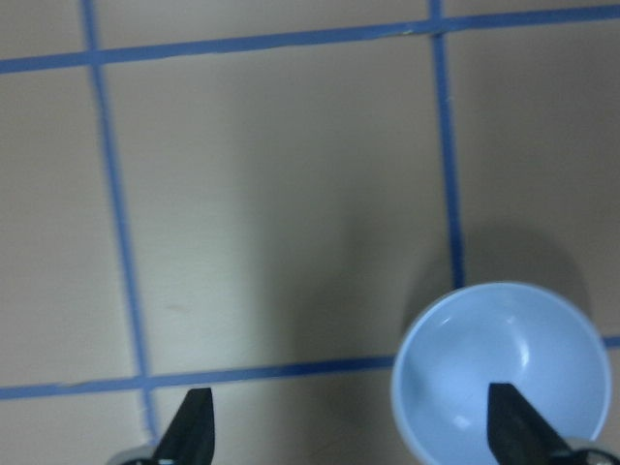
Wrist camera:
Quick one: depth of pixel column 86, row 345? Depth: 318 millimeters.
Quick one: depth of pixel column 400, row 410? Depth: 297 millimeters.
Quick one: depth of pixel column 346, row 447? Depth: 320 millimeters.
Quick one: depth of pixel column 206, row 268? Depth: 316 millimeters.
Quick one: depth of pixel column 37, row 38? Depth: 309 millimeters.
